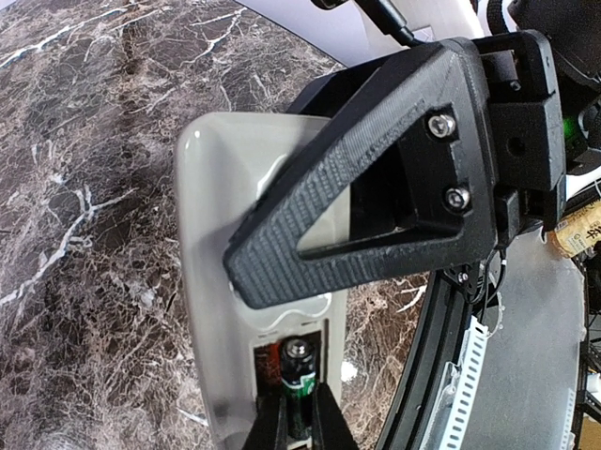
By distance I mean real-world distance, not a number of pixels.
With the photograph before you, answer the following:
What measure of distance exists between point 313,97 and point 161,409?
0.233m

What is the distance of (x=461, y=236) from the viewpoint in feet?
0.273

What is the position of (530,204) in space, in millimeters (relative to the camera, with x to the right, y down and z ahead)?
(80, -7, 88)

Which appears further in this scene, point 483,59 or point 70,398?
point 70,398

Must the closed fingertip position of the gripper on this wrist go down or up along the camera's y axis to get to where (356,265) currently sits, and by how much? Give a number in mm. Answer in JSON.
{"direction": "up", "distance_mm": 44}

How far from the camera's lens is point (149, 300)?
0.760ft

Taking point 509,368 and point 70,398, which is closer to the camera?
point 70,398

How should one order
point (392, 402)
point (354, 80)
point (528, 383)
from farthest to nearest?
1. point (528, 383)
2. point (392, 402)
3. point (354, 80)

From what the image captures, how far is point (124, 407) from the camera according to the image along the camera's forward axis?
19.2 cm

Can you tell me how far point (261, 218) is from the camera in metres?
0.068

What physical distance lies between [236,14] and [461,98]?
18.42 inches

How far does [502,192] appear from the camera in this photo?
0.084m

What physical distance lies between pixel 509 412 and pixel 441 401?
157 millimetres

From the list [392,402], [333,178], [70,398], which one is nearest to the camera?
[333,178]

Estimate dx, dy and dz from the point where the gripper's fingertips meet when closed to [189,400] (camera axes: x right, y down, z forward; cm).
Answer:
(-8.1, 7.9, 12.1)

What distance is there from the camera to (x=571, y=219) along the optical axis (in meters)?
0.486

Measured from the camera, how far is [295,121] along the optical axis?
0.077 meters

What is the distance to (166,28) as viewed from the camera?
0.351m

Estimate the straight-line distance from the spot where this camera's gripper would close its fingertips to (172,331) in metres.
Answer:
0.170

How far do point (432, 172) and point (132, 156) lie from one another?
0.885 feet

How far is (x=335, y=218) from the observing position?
0.083m

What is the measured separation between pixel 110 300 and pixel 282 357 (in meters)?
0.196

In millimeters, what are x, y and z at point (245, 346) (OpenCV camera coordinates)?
(-12, 31, 78)

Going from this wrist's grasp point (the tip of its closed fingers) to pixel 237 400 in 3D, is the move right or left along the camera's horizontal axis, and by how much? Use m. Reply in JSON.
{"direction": "left", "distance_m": 0.018}

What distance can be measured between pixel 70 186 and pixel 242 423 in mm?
255

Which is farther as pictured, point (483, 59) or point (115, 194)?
point (115, 194)

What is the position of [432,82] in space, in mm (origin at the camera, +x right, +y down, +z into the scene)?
(34, -35, 68)
